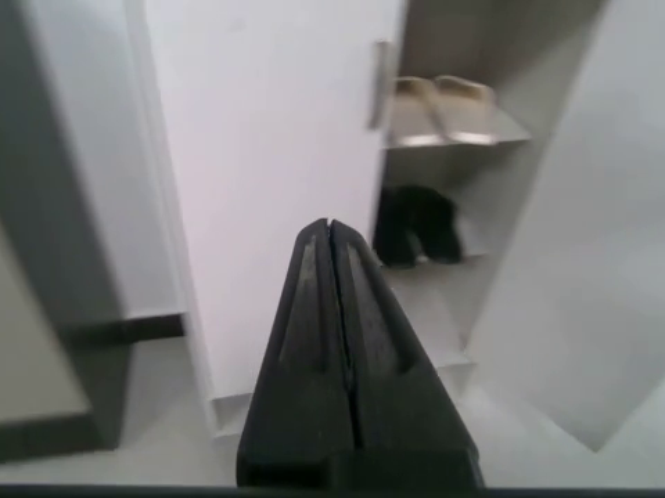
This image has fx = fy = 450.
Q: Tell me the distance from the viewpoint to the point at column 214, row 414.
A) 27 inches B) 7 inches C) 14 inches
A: A
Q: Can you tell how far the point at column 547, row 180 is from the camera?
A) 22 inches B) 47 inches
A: A
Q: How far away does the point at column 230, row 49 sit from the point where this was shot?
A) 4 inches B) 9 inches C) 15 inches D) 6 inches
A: C
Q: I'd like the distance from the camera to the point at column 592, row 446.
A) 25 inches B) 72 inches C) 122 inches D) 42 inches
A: A
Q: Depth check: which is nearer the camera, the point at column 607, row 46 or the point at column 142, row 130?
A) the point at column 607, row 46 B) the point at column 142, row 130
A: A
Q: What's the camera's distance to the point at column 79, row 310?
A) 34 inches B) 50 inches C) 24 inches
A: C
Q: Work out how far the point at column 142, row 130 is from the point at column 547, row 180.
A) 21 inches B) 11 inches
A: A
